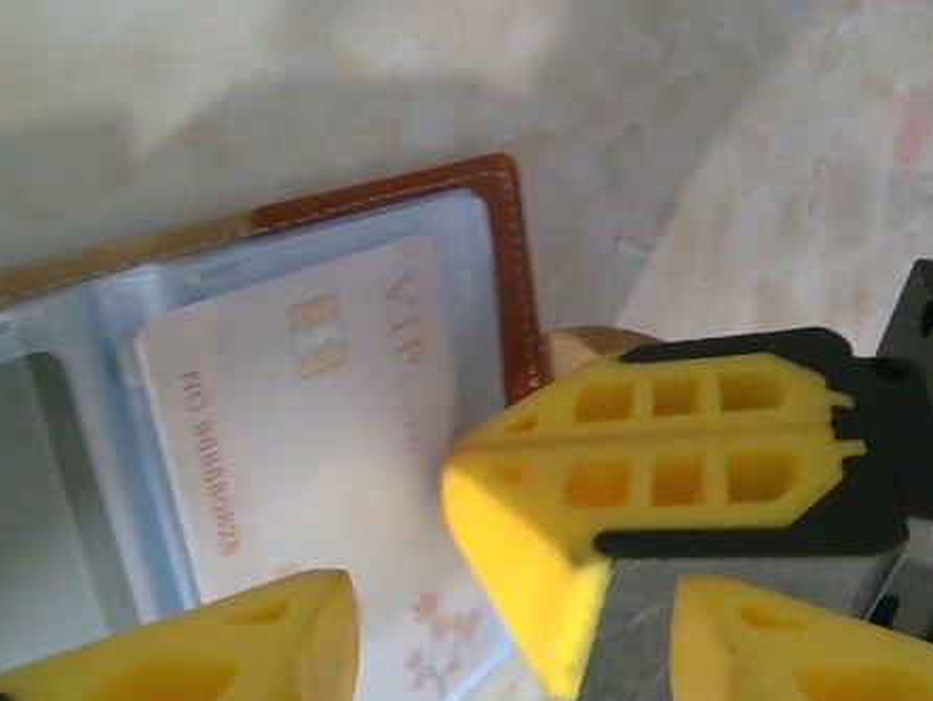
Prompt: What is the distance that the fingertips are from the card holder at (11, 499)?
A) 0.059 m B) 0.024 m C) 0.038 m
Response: A

